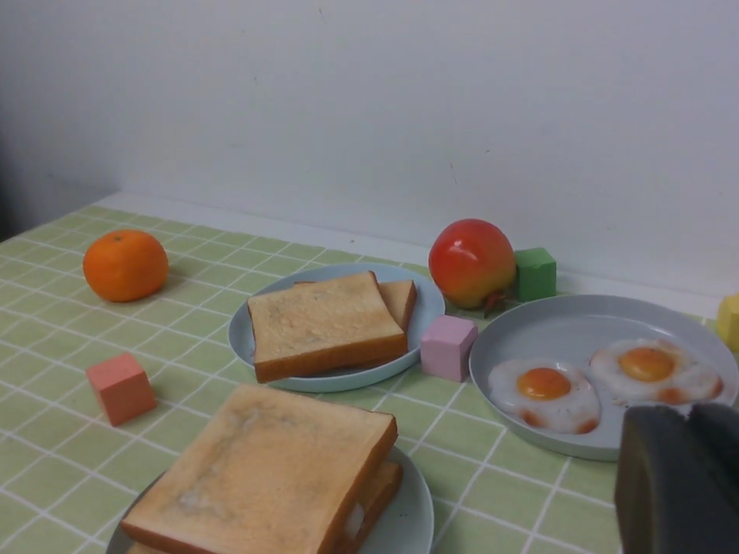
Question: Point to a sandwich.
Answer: 262,470

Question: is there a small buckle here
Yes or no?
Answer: no

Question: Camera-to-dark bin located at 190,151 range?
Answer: not in view

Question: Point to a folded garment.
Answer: not in the image

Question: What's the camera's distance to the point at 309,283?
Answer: 642 mm

